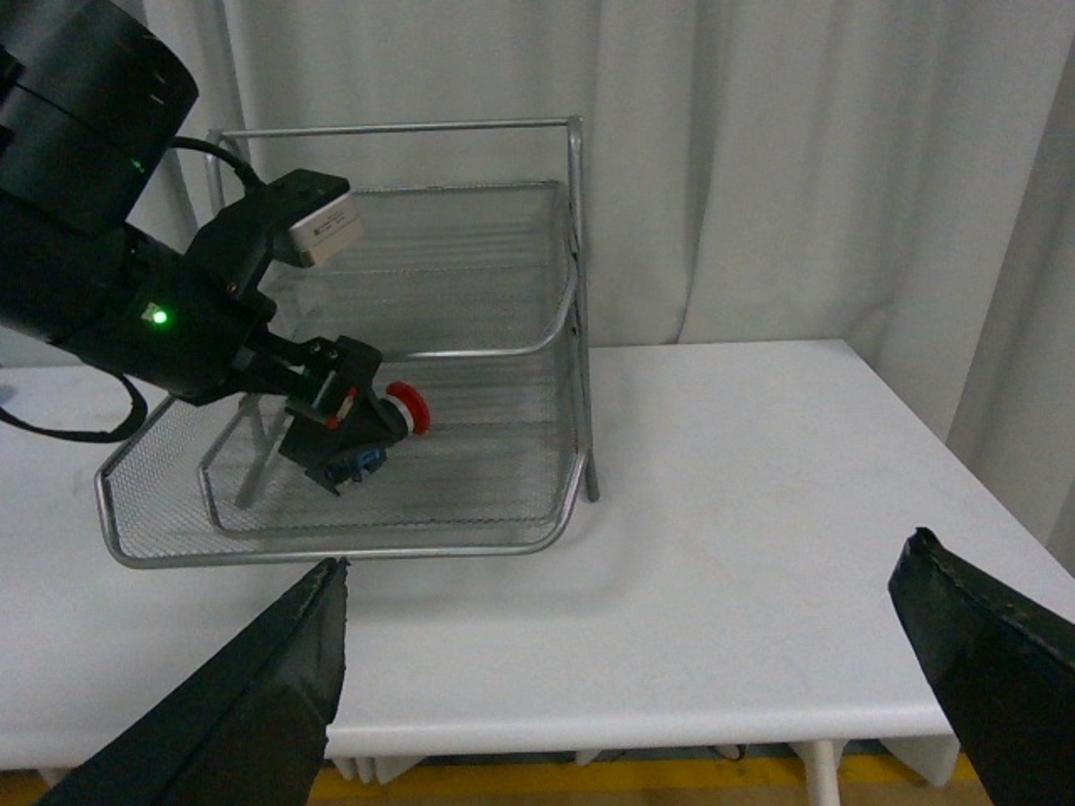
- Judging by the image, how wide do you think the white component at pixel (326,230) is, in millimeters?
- 19 mm.
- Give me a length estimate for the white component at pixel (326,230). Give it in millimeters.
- 34 mm.
